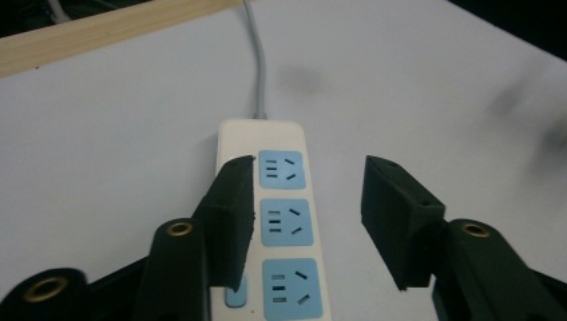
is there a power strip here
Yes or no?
yes

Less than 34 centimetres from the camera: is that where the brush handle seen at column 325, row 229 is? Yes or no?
I'd need a view that shows the brush handle, and this one doesn't.

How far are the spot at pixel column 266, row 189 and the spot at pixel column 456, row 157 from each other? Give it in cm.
roughly 21.1 centimetres

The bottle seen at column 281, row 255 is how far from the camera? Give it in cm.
I can't tell, because I don't see any bottle.

